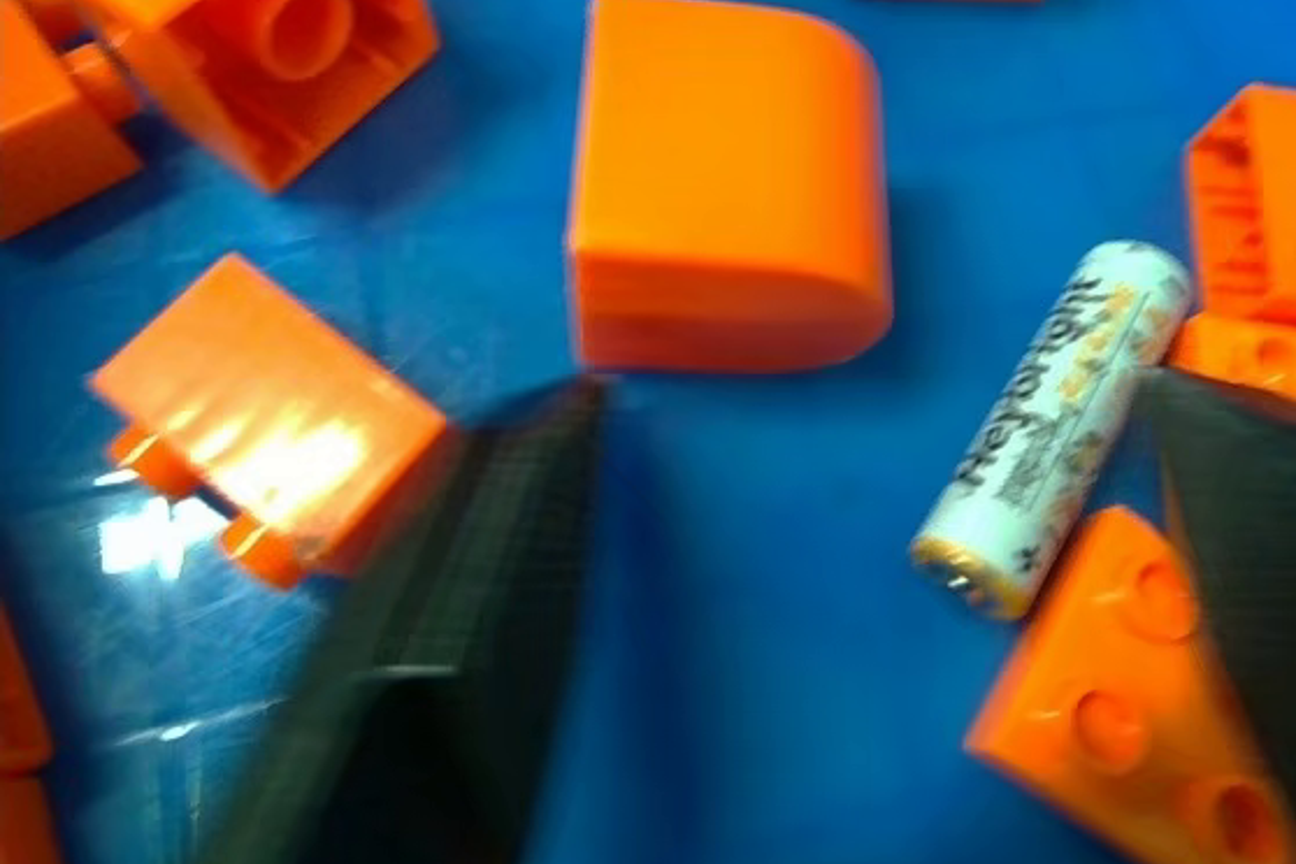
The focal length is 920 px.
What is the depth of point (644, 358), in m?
0.107
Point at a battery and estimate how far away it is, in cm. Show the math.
Position in the image: (1050, 428)
Opposite edges: (1004, 388), (1108, 449)
Span in the image = sqrt((1108 - 1004)**2 + (449 - 388)**2) = 121 px
Physical span ~ 1.4 cm
Distance = focal length * physical span / span in the image = 920 * 1.4 / 121 = 10.6 cm
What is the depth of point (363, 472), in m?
0.088
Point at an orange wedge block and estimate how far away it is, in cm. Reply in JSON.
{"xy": [1139, 742], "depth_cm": 9.1}
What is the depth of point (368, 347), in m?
0.109
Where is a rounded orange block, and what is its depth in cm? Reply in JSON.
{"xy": [725, 182], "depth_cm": 9.1}
